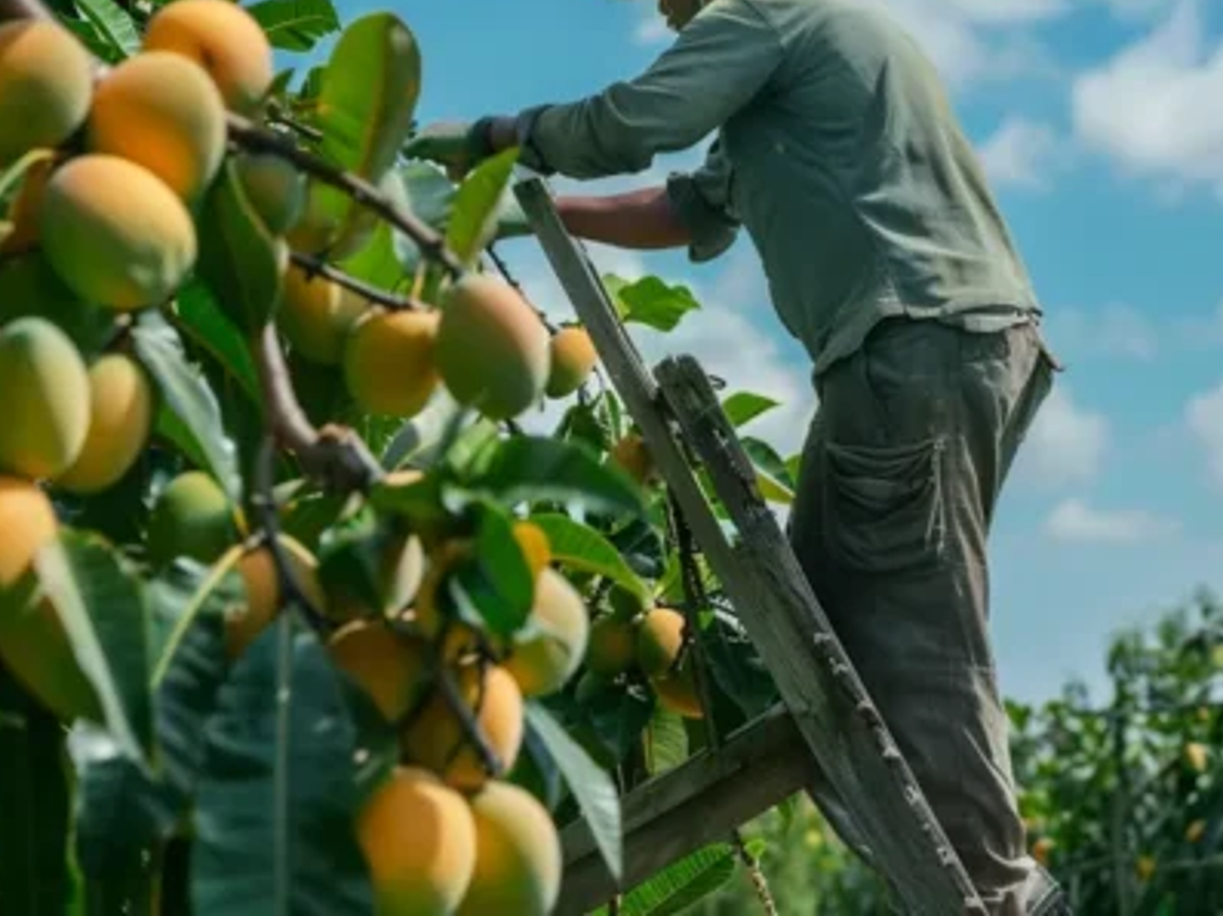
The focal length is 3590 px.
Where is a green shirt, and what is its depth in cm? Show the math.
Position in the image: (809, 161)
Edges: (643, 75), (1037, 302)
Size in the image = √((1037 - 643)² + (302 - 75)²) = 455 px
Real size ≈ 50.4 cm
Depth = focal length · real size / size in the image = 3590 · 50.4 / 455 = 397.7 cm
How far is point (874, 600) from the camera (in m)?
3.85
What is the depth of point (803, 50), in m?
4.01
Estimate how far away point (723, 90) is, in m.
3.96
